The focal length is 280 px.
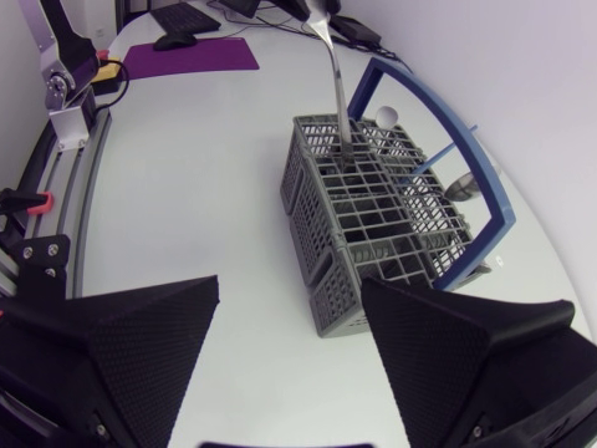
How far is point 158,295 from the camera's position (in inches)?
2.54

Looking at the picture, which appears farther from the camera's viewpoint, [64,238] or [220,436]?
[64,238]

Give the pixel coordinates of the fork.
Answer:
(333, 75)

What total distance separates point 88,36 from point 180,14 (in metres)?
2.008

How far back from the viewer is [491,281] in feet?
1.233

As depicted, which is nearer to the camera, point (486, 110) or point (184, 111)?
point (184, 111)

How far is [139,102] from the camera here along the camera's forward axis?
0.450m

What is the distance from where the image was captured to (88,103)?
0.312m

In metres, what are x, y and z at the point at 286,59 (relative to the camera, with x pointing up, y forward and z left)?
(0.443, 0.670, 0.030)

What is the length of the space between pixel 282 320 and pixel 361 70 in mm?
731

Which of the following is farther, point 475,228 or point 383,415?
point 475,228

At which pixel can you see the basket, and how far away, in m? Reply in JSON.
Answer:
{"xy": [384, 213], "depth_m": 0.243}

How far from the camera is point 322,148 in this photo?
0.905 feet

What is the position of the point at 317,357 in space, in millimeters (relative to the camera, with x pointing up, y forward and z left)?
(-140, 272, -20)

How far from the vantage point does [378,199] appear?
248 mm

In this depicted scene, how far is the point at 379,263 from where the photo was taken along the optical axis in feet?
0.686

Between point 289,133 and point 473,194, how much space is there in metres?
0.348

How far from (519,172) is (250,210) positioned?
671 millimetres

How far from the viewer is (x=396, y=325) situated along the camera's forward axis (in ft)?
0.262
